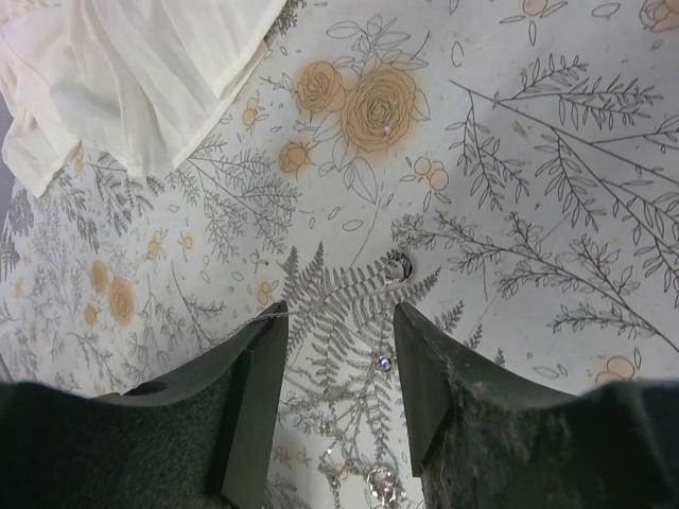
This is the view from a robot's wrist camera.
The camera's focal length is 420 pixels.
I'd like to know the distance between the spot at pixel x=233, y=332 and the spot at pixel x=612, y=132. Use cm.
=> approximately 22.3 cm
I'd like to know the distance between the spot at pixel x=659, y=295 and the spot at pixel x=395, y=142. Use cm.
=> approximately 12.2 cm
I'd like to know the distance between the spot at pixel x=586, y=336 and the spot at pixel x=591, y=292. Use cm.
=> approximately 1.7 cm
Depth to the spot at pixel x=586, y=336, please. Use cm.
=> approximately 15.6 cm
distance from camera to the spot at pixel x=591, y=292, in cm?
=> approximately 15.5 cm
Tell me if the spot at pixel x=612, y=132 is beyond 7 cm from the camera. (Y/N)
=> Y
